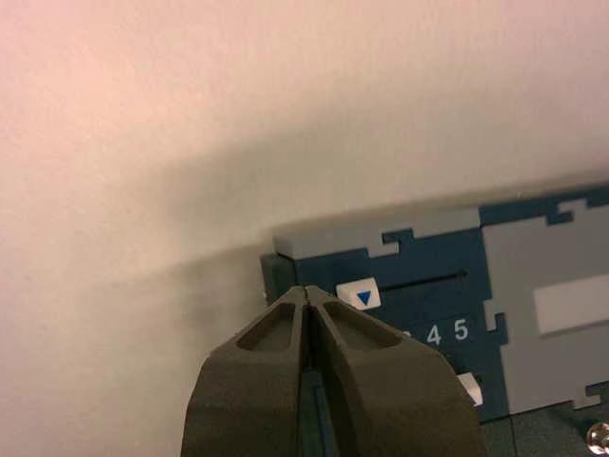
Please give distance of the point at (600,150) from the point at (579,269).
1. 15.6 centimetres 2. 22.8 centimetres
1. 15.6 centimetres

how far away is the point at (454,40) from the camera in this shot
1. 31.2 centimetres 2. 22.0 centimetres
1. 31.2 centimetres

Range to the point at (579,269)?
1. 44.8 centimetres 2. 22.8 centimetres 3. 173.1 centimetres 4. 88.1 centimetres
2. 22.8 centimetres

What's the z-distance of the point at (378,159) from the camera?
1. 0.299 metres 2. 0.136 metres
1. 0.299 metres

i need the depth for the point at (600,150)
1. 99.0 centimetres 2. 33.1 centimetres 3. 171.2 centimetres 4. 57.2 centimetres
2. 33.1 centimetres

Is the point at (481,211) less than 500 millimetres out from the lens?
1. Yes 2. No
1. Yes

